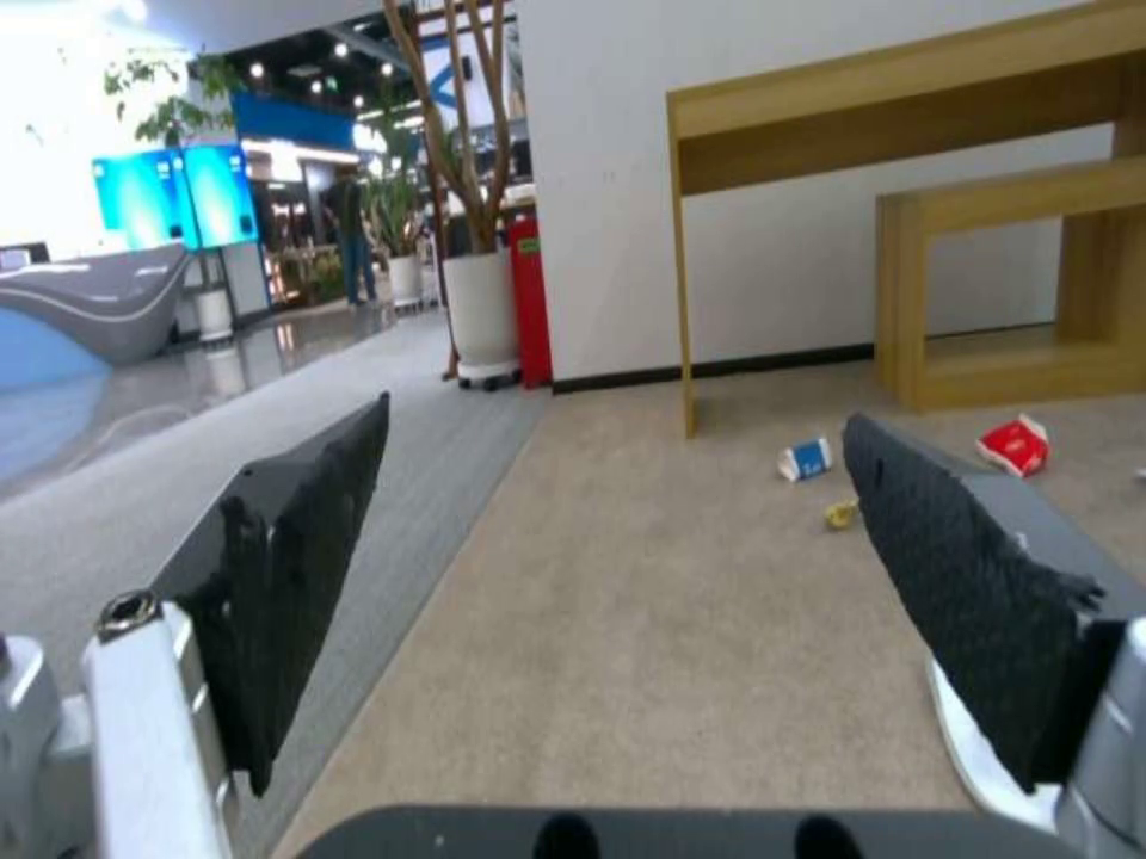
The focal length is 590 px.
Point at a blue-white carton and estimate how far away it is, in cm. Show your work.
Position in the image: (805, 457)
Opposite edges: (777, 469), (830, 453)
Size in the image = √((830 - 777)² + (469 - 453)²) = 55 px
True size ≈ 12.1 cm
Depth = focal length × true size / size in the image = 590 × 12.1 / 55 = 129.8 cm
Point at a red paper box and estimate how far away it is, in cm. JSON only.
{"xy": [1016, 443], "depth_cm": 119.5}
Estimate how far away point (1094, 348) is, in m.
1.489
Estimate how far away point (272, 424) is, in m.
2.585
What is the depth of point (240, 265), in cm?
609.9
